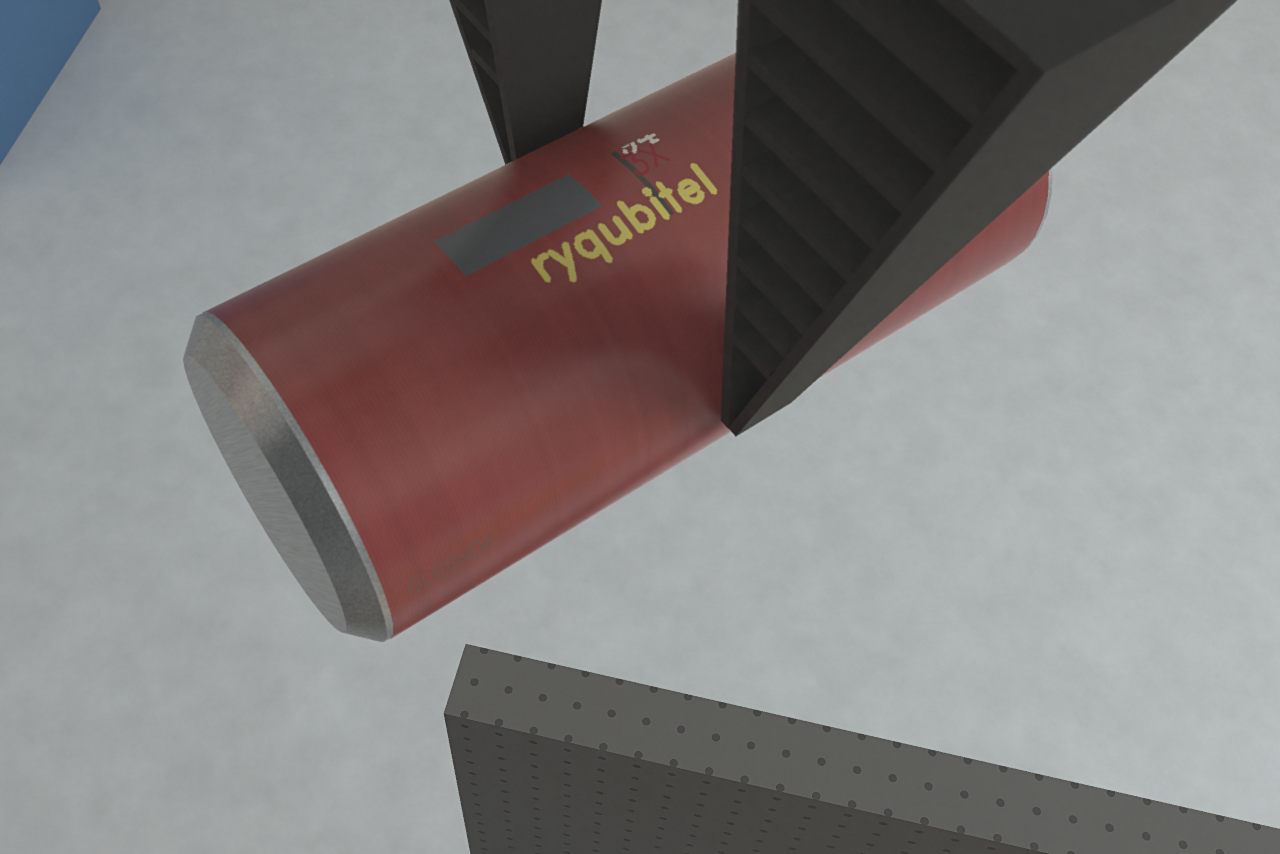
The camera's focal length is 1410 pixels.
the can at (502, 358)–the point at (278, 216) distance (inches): 72.4
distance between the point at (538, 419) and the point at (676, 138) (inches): 1.9
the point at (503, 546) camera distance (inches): 7.7
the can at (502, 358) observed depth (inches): 7.3
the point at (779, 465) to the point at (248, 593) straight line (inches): 25.8
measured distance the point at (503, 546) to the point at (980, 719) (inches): 58.4
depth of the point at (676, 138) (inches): 8.1
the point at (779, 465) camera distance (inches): 69.3
